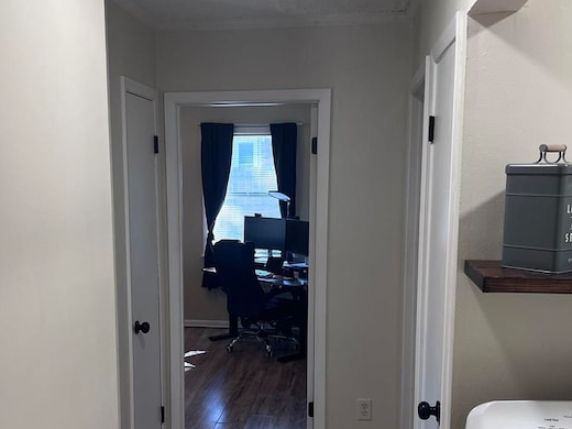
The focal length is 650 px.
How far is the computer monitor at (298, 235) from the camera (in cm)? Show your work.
Opposite edges: (297, 218), (296, 255)
Actual size ≈ 34.7 cm
Apparent size = √((297 − 296)² + (255 − 218)²) = 37 px
Distance = focal length × actual size / apparent size = 650 × 34.7 / 37 = 609.6 cm
